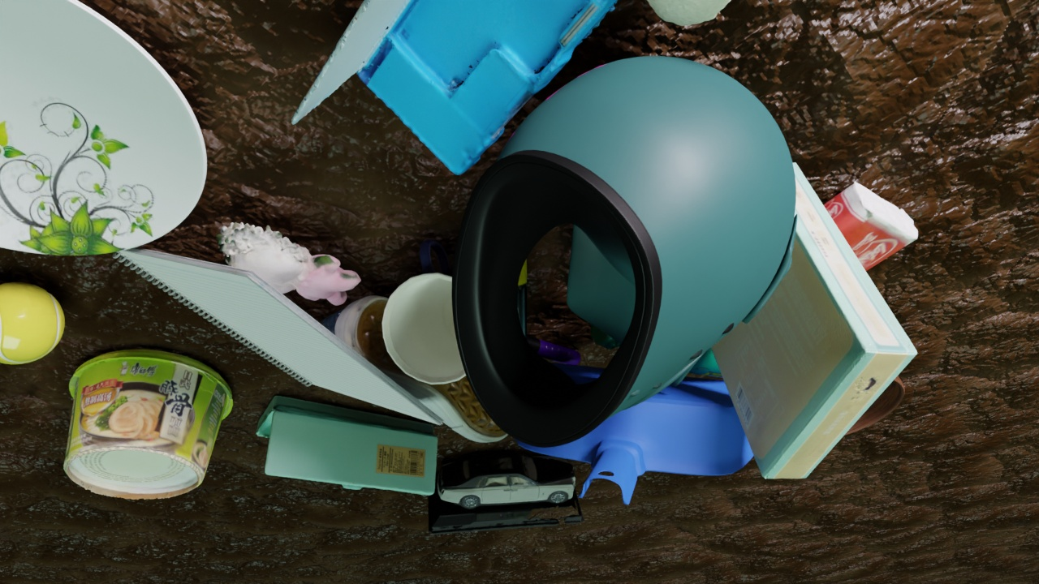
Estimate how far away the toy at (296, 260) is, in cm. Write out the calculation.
Opposite edges: (220, 228), (352, 289)
Actual size ≈ 11.4 cm
Size in pixels = √((352 − 220)² + (289 − 228)²) = 145 px
Focal length ≈ 740 px
Depth = focal length × actual size / size in pixels = 740 × 11.4 / 145 = 58.2 cm
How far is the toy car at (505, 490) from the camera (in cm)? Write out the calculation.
Opposite edges: (428, 498), (575, 488)
Actual size ≈ 18.3 cm
Size in pixels = √((575 − 428)² + (498 − 488)²) = 147 px
Depth = focal length × actual size / size in pixels = 740 × 18.3 / 147 = 92.1 cm
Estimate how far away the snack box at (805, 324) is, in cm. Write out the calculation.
Opposite edges: (797, 166), (764, 477)
Actual size ≈ 23.0 cm
Size in pixels = √((797 − 764)² + (477 − 166)²) = 313 px
Depth = focal length × actual size / size in pixels = 740 × 23.0 / 313 = 54.4 cm
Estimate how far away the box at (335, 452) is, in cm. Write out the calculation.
Opposite edges: (256, 432), (437, 462)
Actual size ≈ 19.7 cm
Size in pixels = √((437 − 256)² + (462 − 432)²) = 183 px
Depth = focal length × actual size / size in pixels = 740 × 19.7 / 183 = 79.7 cm
